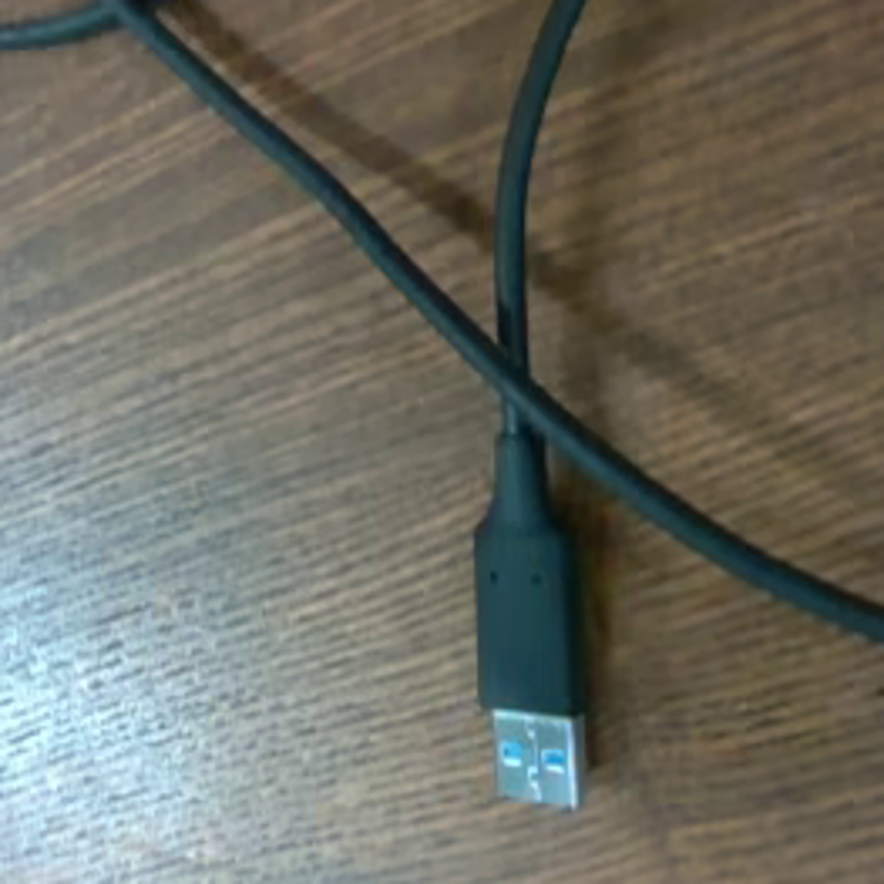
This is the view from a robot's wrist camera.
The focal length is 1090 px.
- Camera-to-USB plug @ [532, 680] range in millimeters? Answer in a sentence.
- The distance from the camera to the USB plug @ [532, 680] is 143 mm.
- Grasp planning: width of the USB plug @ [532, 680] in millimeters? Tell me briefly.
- Measured across, the USB plug @ [532, 680] comes to 13 mm.
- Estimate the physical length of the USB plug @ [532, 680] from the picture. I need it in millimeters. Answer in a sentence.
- The true length of the USB plug @ [532, 680], not its pixel size, is 49 mm.
